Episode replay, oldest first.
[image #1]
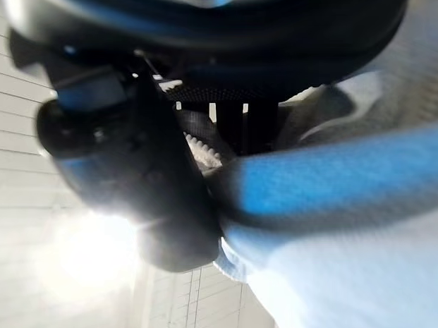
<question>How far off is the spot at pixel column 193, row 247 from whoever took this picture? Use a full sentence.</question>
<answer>The spot at pixel column 193, row 247 is at a depth of 7.5 cm.</answer>
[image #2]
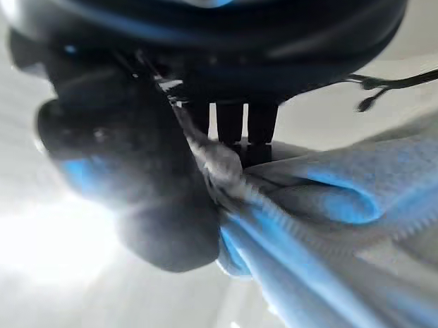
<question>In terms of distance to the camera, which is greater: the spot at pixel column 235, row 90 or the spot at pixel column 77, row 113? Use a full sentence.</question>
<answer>Seen from the camera, of the spot at pixel column 235, row 90 and the spot at pixel column 77, row 113 the further one is the spot at pixel column 235, row 90.</answer>
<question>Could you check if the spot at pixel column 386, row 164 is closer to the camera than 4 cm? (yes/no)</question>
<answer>No.</answer>
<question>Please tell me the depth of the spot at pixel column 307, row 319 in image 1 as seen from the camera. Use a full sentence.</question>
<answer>The distance between the lens and the spot at pixel column 307, row 319 in image 1 is 6.7 cm.</answer>
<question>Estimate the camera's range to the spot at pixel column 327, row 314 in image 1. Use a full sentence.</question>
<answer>Seen from the camera, the spot at pixel column 327, row 314 in image 1 lies at a depth of 6.2 cm.</answer>
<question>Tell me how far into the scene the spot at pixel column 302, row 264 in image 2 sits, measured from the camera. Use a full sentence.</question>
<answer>Along the camera's viewing axis, the spot at pixel column 302, row 264 in image 2 is 6.6 cm out.</answer>
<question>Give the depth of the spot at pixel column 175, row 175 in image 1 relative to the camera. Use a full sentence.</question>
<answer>The spot at pixel column 175, row 175 in image 1 appears at a camera distance of 6.3 cm.</answer>
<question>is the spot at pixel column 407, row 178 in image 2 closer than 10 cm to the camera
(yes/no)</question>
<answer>Yes.</answer>
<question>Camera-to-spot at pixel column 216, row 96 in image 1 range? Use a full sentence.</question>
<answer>The spot at pixel column 216, row 96 in image 1 lies at roughly 7.7 cm from the camera.</answer>
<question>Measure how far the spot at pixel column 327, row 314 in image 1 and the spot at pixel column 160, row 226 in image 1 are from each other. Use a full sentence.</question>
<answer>The Euclidean distance from the spot at pixel column 327, row 314 in image 1 to the spot at pixel column 160, row 226 in image 1 measures 5.7 cm.</answer>
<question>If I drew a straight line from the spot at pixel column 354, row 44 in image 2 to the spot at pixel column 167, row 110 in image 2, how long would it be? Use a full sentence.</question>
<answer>Measured point to point, the spot at pixel column 354, row 44 in image 2 and the spot at pixel column 167, row 110 in image 2 are 5.7 cm apart.</answer>
